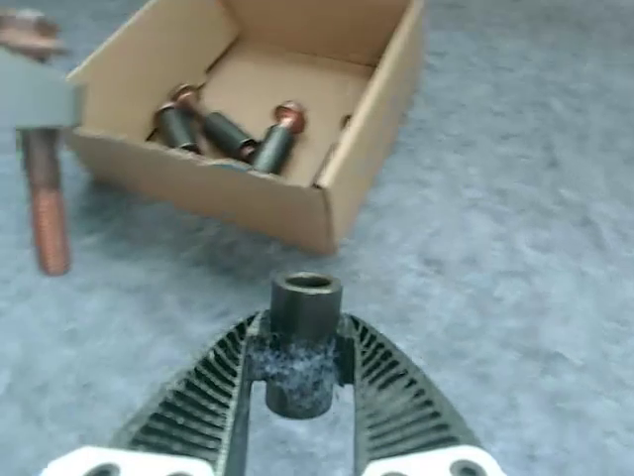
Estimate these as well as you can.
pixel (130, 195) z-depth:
24.7 cm.
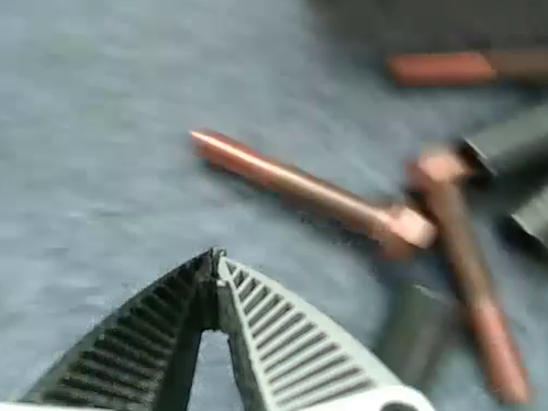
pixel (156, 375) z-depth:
8.9 cm.
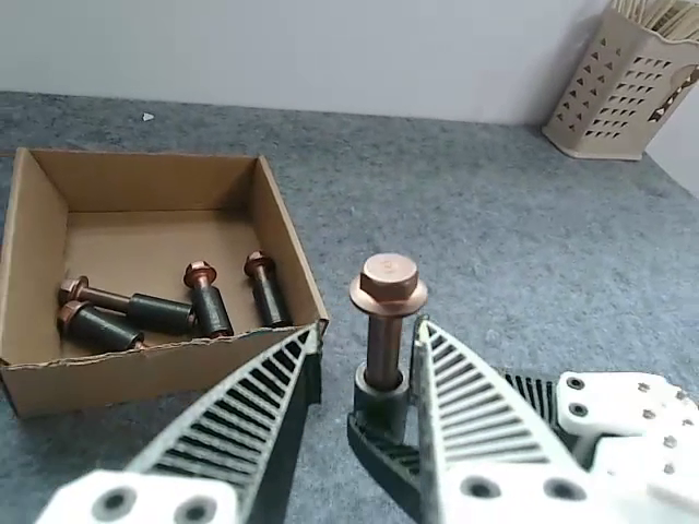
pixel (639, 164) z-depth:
67.2 cm.
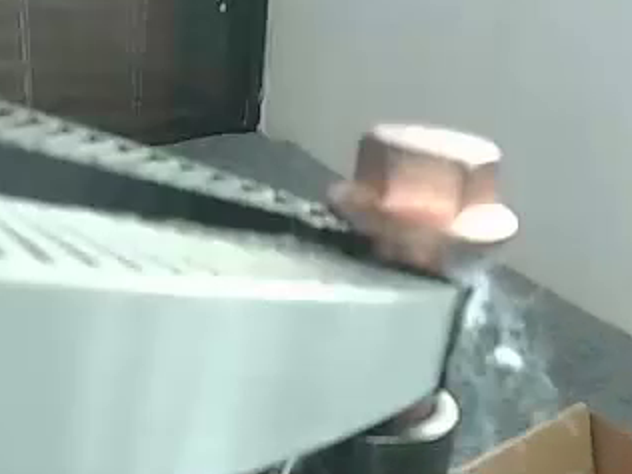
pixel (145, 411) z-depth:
6.2 cm.
